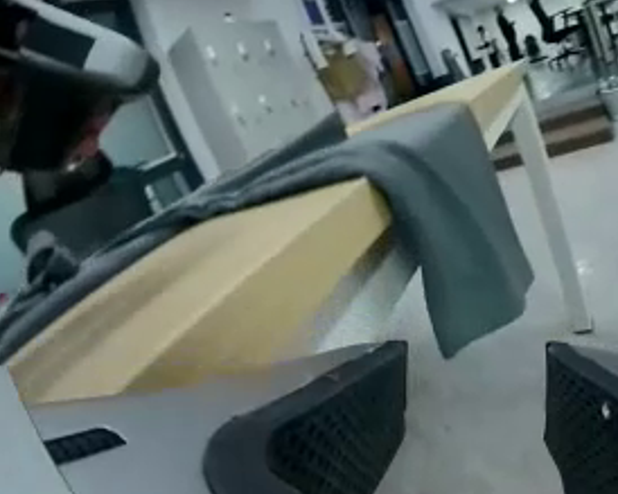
Q: Could you check which is nearer to the camera, the surface at 181,19 or the surface at 298,43? Answer in a sentence.
A: Checking the surface at 181,19 against the surface at 298,43, the one with less depth is the surface at 181,19.
Q: what depth is the surface at 481,391 at
[meters] Answer in a sentence.
A: The distance from the camera to the surface at 481,391 is 0.85 metres.
Q: The surface at 555,334 nearer to the lens than the surface at 303,100? Reply YES or NO.
A: YES
